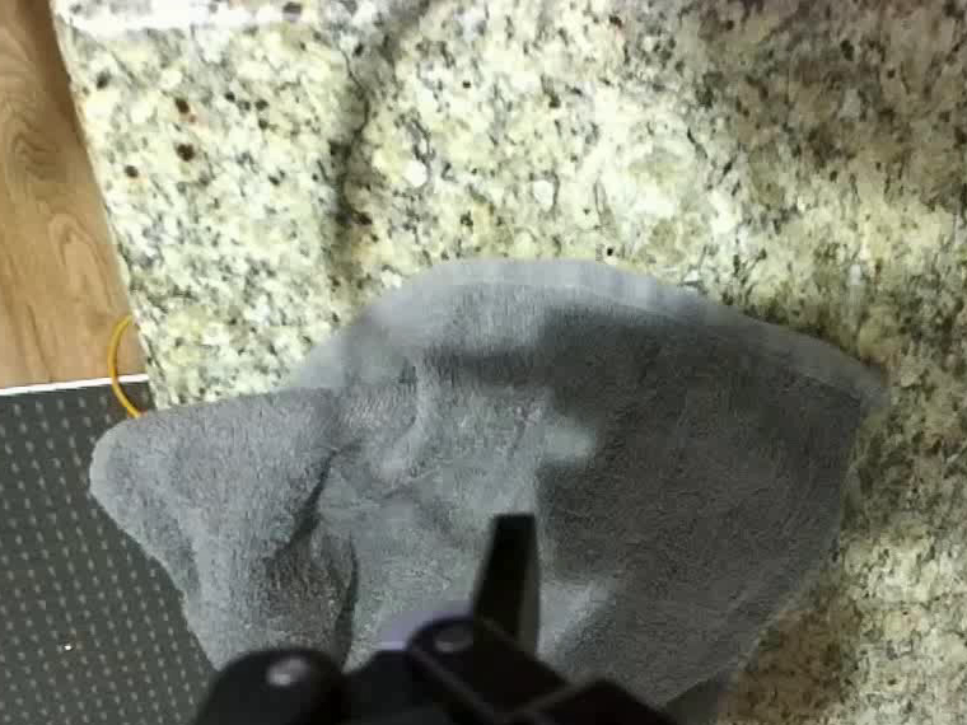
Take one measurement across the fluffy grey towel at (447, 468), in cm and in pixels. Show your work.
Physical span ≈ 34.1 cm
Endpoints: (118, 426), (836, 519)
Span in the image = √((836 - 118)² + (519 - 426)²) = 724 px
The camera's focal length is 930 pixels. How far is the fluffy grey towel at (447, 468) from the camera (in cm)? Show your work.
Depth = focal length · physical span / span in the image = 930 · 34.1 / 724 = 43.8 cm
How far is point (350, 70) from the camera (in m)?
0.373
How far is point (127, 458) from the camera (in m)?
0.366
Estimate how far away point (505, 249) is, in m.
0.421
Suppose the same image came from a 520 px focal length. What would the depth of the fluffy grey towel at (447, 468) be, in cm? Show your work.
Depth = focal length · physical span / span in the image = 520 · 34.1 / 724 = 24.5 cm
